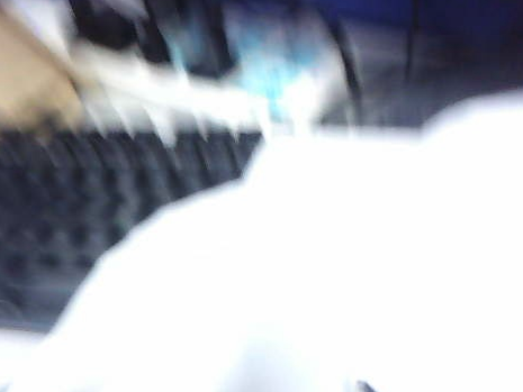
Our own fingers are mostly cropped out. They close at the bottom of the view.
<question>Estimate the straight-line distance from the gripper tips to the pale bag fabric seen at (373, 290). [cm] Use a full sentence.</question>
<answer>Measured at the fingertips, my distance to the pale bag fabric seen at (373, 290) is 10 centimeters.</answer>
